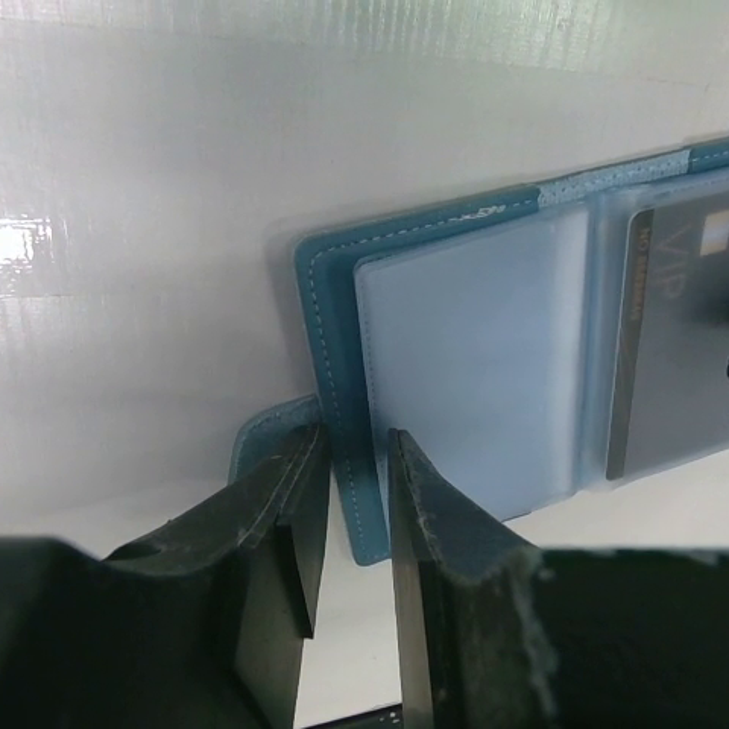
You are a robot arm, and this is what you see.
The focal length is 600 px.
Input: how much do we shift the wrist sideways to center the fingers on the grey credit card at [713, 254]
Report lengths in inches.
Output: Right by 3.6 inches.
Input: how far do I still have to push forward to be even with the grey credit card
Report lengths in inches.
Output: 1.5 inches.
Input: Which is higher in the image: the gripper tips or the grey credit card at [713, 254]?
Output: The grey credit card at [713, 254].
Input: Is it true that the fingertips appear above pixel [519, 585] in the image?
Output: Yes.
